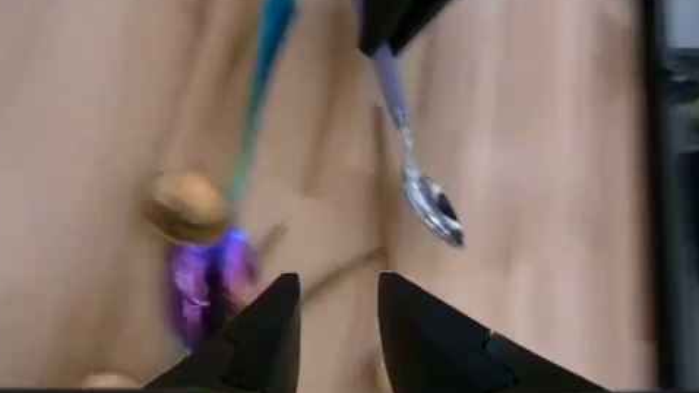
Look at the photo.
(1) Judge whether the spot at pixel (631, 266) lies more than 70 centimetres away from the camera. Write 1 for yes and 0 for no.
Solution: 0
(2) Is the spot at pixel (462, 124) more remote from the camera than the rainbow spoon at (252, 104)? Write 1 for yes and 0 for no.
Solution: 1
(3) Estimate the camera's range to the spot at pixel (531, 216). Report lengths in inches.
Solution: Approximately 13.6 inches.
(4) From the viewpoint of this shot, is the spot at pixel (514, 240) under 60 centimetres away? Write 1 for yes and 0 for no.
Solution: 1
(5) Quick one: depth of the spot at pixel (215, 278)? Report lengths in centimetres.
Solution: Approximately 19.2 centimetres.
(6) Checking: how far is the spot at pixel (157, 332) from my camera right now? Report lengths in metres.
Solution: Approximately 0.193 metres.
